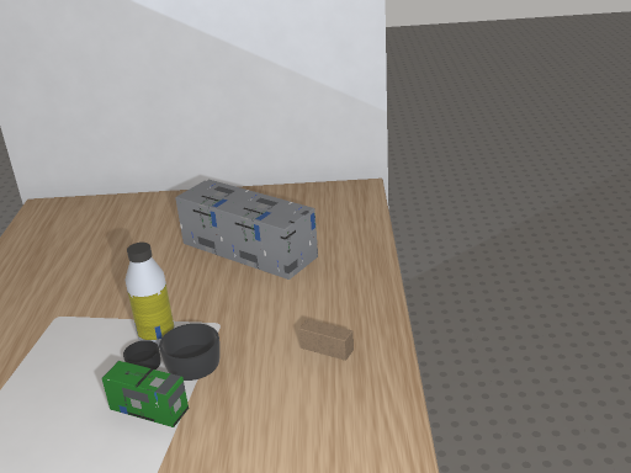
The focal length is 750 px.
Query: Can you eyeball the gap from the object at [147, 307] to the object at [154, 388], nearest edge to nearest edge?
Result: Around 85mm
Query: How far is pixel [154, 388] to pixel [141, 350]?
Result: Around 146mm
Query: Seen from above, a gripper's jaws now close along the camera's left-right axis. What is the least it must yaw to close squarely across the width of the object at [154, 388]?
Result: Around 65 degrees
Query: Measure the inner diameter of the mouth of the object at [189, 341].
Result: Around 69mm
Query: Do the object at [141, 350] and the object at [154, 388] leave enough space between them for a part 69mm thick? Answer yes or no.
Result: No
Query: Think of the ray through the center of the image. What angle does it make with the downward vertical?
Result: Around 60 degrees
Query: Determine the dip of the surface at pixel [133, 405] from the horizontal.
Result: Around 90 degrees
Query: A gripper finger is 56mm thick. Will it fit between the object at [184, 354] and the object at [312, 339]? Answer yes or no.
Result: Yes
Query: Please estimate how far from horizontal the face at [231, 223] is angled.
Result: Around 90 degrees
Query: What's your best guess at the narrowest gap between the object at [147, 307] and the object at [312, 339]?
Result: Around 176mm
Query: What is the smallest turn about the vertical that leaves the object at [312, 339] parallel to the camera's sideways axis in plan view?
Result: Around 27 degrees
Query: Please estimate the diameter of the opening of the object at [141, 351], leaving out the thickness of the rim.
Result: Around 44mm
